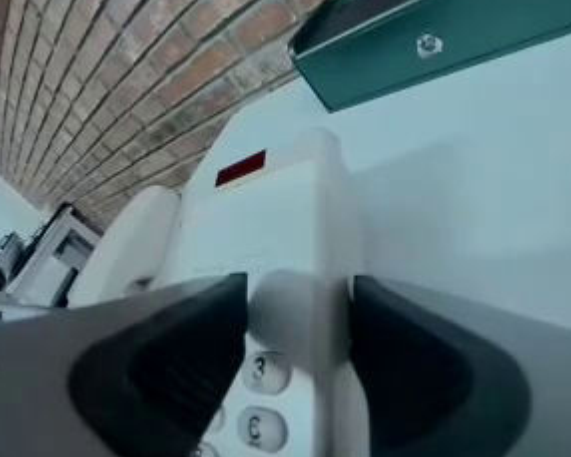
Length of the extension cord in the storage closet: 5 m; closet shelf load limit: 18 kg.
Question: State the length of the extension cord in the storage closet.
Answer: The extension cord in the storage closet is 5 m long.

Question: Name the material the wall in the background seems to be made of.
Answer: Brick

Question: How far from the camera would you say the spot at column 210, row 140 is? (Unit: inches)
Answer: 24.7 inches.

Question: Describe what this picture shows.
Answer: A gripper's dark-tipped fingers are around the edge of a white phone-like device with round buttons on a white surface, with a green box and a brick wall beyond.

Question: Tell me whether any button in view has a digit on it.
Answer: Yes, one does.

